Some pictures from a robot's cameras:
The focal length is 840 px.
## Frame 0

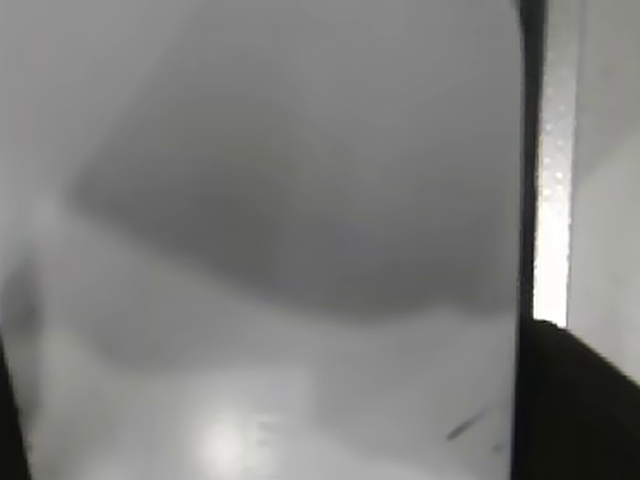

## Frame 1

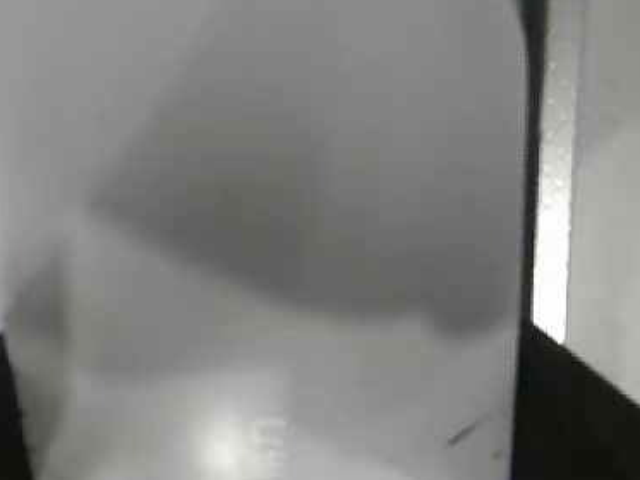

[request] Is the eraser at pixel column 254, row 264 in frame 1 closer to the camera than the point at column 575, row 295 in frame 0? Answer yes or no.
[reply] yes
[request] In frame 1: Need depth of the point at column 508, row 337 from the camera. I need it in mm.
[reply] approx. 100 millimeters
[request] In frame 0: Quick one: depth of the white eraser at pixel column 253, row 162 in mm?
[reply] approx. 91 millimeters
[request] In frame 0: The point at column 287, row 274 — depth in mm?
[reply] approx. 95 millimeters
